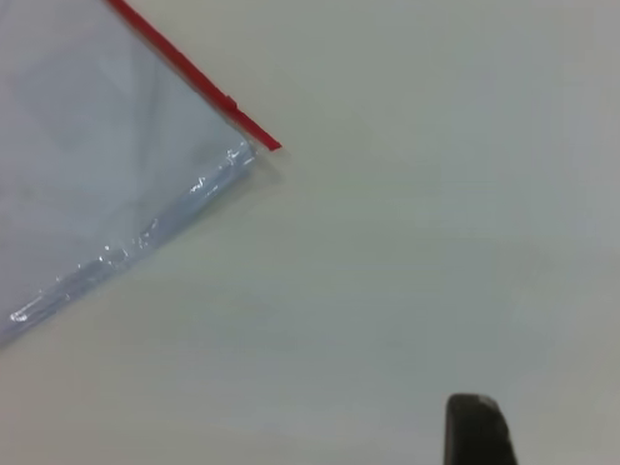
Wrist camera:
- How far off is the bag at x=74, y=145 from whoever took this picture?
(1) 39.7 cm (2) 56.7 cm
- (2) 56.7 cm
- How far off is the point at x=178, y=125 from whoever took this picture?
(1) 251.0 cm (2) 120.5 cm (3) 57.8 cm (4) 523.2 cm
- (3) 57.8 cm
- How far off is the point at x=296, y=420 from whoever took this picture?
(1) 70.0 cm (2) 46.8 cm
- (2) 46.8 cm
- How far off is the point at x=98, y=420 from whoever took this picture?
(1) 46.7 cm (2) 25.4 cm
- (1) 46.7 cm
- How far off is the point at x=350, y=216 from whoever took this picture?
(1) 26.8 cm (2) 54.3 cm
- (2) 54.3 cm
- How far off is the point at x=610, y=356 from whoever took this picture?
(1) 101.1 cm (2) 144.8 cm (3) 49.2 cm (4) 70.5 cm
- (3) 49.2 cm
